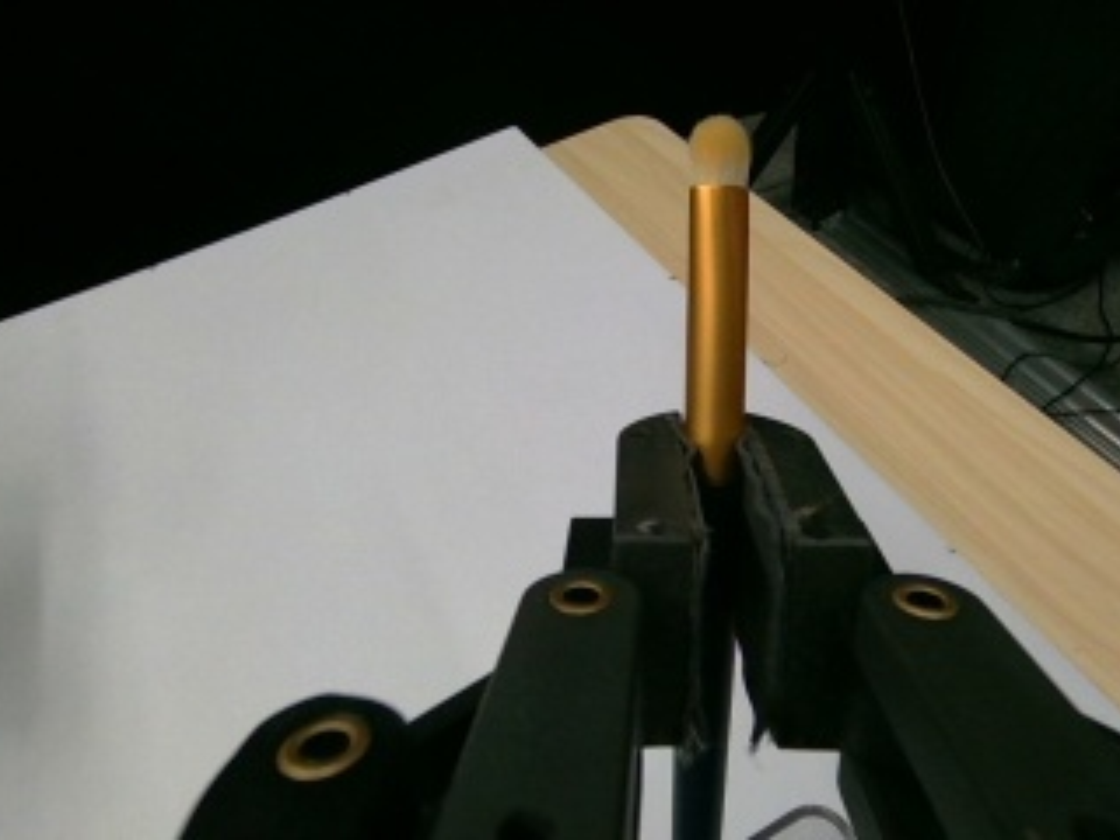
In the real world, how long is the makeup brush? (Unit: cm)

Around 4.5 cm long.

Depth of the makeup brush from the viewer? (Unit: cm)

It's about 9.2 cm away.

